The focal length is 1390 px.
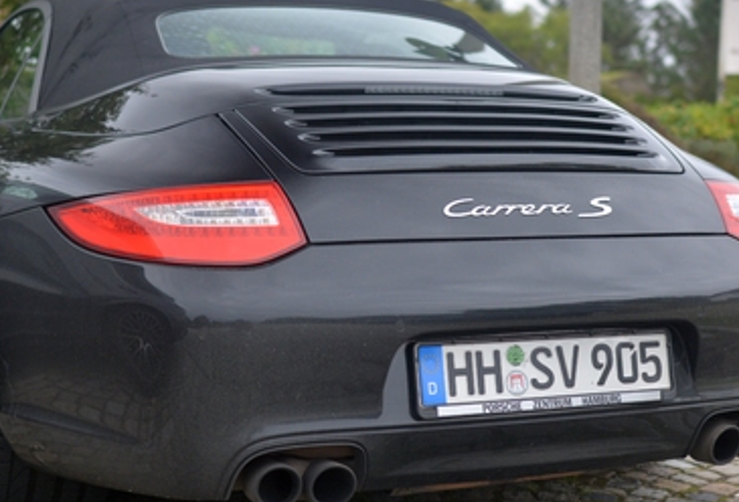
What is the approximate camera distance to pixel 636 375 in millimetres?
3092

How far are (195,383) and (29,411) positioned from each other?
1.99 ft

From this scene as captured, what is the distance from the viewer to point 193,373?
9.03ft

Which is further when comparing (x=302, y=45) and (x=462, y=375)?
(x=302, y=45)

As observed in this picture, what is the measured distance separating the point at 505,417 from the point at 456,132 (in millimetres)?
672

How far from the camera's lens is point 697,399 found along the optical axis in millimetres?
3162

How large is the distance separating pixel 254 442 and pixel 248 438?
15 millimetres

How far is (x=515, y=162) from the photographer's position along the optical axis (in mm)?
3138

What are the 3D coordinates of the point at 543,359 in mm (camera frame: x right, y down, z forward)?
(374, 233, 2995)

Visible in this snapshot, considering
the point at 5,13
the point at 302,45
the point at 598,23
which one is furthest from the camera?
the point at 5,13

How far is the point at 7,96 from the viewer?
4.37 metres

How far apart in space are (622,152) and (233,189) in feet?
3.35

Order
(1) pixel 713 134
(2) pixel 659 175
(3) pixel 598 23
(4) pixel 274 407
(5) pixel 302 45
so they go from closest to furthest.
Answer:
(4) pixel 274 407
(2) pixel 659 175
(5) pixel 302 45
(3) pixel 598 23
(1) pixel 713 134

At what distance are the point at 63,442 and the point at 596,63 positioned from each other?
5058mm

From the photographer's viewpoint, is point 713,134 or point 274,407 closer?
point 274,407

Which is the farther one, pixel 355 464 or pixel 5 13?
pixel 5 13

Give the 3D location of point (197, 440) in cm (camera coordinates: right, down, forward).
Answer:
(-35, 38, 278)

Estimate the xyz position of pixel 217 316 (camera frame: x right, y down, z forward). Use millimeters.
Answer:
(-300, 130, 2734)

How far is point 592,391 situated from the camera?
3.04 m

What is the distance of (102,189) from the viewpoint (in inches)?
118

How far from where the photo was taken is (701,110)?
12.2 metres

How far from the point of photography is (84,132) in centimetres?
332

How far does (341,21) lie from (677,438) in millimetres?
1713
